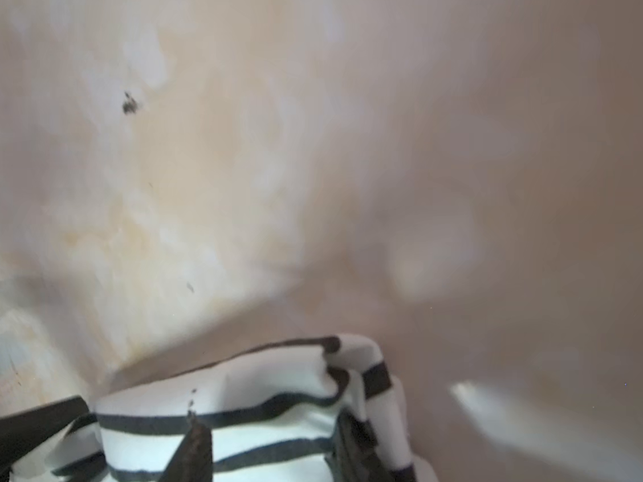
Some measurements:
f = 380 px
the striped cloth at (269, 400) offset from the jaw tips along pointing direction:
0.007 m
finger alignment to the striped cloth at (269, 400):
0.001 m right; 0.004 m up
